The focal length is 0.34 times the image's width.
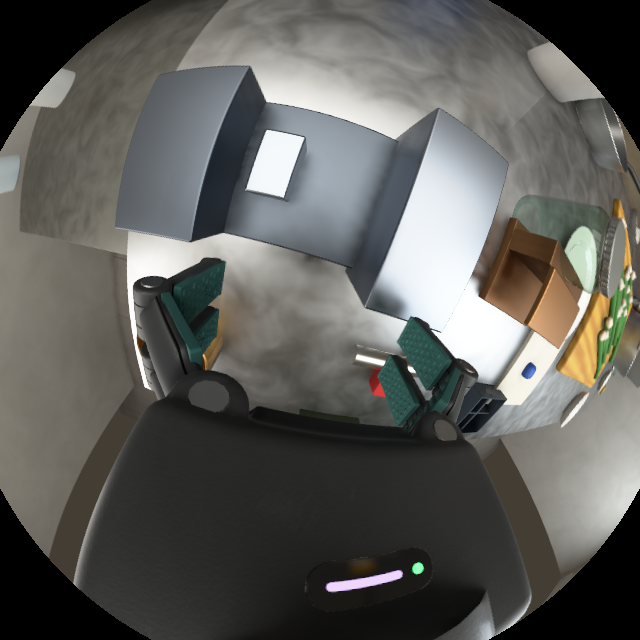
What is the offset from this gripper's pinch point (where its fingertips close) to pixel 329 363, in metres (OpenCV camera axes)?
(0.017, 0.051, 0.142)

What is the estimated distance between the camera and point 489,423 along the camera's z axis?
398 millimetres

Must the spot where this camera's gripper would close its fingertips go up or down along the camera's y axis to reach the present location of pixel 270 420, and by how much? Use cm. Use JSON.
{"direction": "down", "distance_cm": 1.6}

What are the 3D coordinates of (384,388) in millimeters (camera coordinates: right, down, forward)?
(42, 45, 133)

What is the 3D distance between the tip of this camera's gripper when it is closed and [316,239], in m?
0.09

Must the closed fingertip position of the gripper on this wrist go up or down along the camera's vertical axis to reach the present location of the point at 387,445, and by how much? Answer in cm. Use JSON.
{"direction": "down", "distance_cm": 2.1}

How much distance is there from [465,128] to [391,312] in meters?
0.14

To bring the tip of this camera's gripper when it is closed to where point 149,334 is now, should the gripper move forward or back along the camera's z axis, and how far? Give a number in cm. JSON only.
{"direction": "back", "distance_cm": 7.8}

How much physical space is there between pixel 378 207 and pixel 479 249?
3.38 inches

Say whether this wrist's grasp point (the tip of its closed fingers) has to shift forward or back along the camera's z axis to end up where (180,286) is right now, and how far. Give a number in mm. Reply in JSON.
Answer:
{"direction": "back", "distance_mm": 60}

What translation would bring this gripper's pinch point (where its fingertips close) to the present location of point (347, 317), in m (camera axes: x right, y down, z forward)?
(0.036, -0.006, 0.113)

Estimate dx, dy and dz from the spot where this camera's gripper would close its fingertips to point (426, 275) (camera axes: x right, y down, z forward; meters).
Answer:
(0.074, -0.033, -0.001)

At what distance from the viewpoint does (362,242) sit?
0.587 feet

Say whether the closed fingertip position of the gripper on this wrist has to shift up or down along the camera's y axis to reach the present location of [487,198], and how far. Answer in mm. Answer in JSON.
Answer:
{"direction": "up", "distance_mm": 87}

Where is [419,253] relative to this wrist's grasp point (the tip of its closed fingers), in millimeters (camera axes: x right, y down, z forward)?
(67, -45, -8)

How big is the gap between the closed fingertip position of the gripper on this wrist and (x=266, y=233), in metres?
0.10

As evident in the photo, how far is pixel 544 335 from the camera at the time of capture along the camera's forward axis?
158 millimetres

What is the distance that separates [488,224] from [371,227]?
0.306 feet

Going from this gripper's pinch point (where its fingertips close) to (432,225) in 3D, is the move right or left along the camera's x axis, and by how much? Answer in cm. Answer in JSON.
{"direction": "right", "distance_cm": 7.4}

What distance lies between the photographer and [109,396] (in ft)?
3.60
